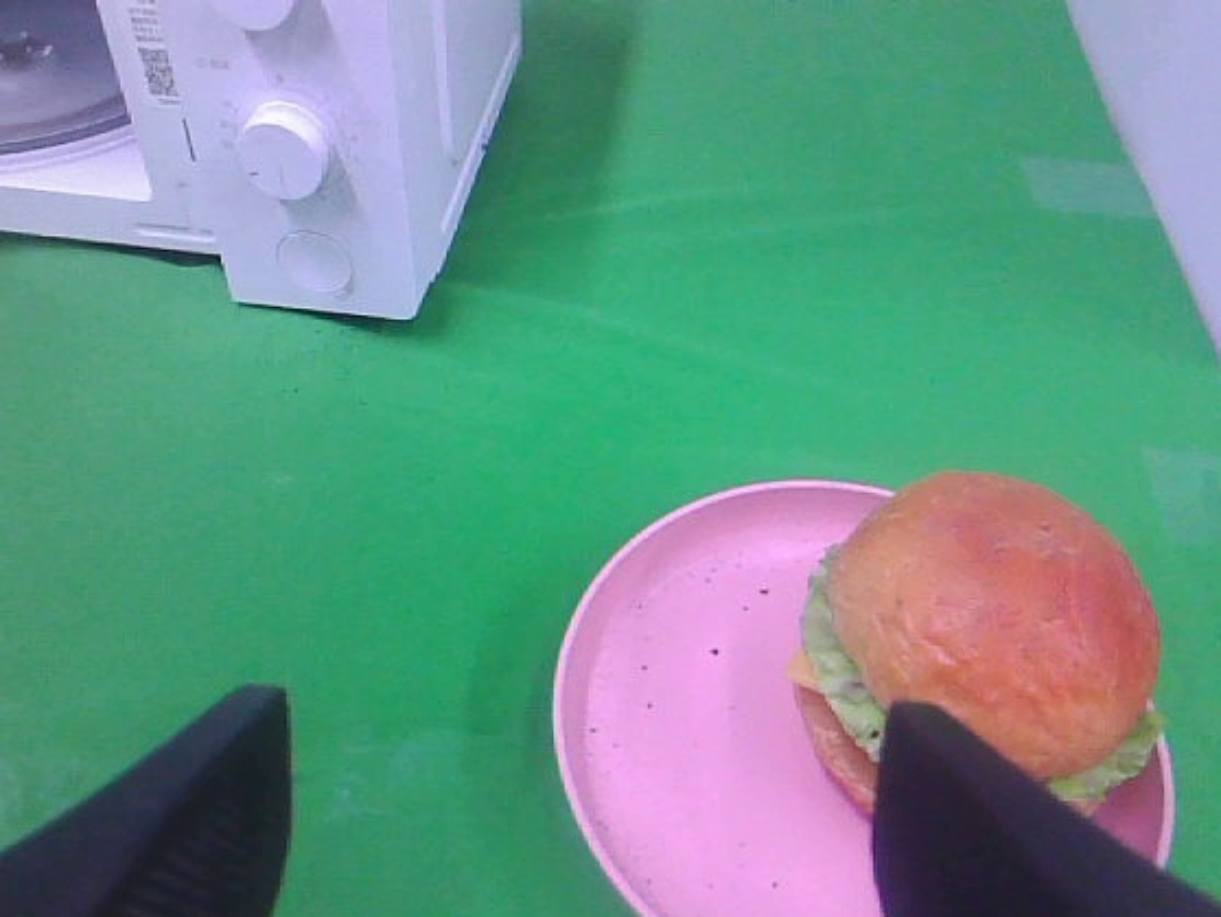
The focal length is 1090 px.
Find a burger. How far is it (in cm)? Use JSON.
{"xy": [981, 600], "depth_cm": 32.3}
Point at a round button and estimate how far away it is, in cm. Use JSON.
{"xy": [281, 147], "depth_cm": 44.5}
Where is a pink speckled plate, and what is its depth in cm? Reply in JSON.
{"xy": [714, 821], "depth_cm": 38.3}
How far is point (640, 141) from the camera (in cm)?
66.7
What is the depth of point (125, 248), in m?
0.577
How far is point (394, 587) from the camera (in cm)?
44.7
